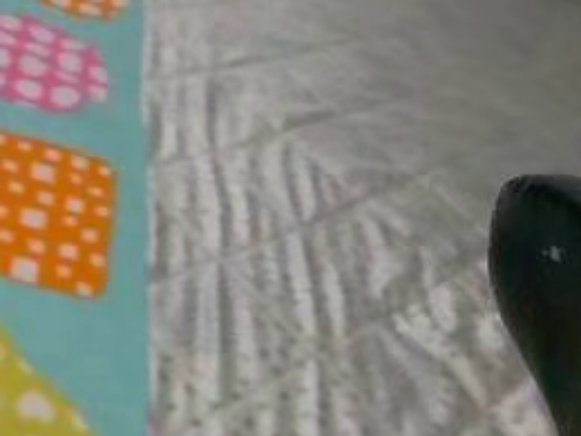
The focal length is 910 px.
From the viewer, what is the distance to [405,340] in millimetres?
678

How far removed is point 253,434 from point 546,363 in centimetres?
46.1

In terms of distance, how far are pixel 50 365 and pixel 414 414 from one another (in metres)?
0.251

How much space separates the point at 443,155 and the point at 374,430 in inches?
15.40

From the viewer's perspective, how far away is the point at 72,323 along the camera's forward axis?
20.82 inches

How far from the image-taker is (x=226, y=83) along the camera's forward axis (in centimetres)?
81.8

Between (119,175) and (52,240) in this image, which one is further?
(119,175)

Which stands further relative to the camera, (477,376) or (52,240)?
(477,376)

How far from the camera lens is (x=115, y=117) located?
69.3 cm

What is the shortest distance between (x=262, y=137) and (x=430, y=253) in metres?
0.168

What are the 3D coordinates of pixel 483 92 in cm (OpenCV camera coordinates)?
(22.0, -14.7, 108.5)

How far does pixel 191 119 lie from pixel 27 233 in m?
0.228

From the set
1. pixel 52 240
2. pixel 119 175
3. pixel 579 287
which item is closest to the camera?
pixel 579 287

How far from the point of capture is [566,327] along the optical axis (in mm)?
93

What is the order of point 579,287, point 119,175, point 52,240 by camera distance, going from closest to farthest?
point 579,287, point 52,240, point 119,175

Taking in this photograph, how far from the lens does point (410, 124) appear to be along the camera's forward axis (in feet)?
3.073

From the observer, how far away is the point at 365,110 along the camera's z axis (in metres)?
0.910

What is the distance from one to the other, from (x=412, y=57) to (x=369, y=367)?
1.717ft

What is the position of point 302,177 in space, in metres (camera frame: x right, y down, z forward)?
(0.009, -0.035, 0.768)

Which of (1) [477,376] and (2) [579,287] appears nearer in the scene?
(2) [579,287]

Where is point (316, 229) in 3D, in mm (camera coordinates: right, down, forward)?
(18, 7, 723)

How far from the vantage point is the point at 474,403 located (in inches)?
26.14

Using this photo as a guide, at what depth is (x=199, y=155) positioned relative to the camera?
72.0cm
